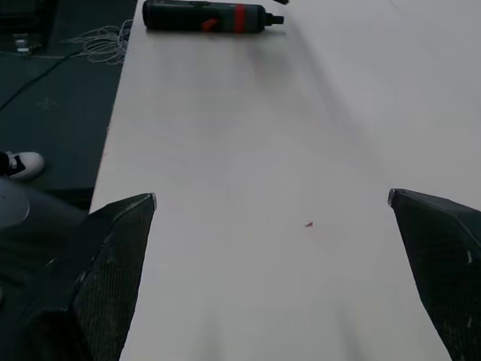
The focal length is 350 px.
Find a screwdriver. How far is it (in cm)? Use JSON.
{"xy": [212, 16], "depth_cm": 41.3}
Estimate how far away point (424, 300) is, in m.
0.083
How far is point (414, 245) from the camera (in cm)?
9.0
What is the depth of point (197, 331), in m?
0.206
